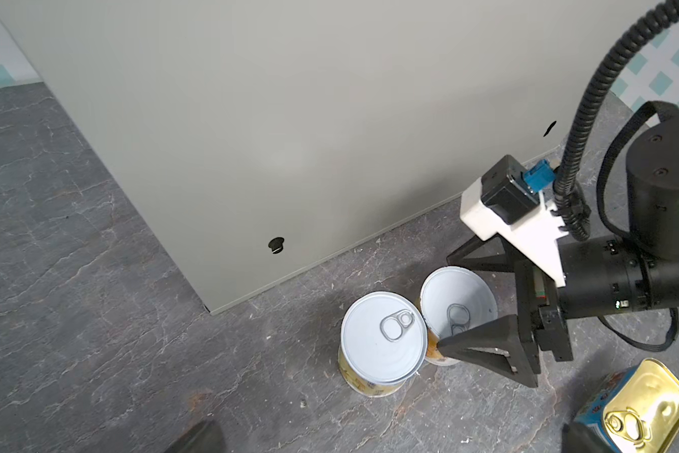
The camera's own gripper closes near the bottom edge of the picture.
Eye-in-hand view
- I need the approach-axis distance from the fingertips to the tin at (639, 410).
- That'd be 14.9 cm.
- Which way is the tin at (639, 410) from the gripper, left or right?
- Right for the tin at (639, 410).
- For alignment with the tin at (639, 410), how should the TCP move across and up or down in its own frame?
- Shift 23.1 cm to the right and 17.3 cm down.
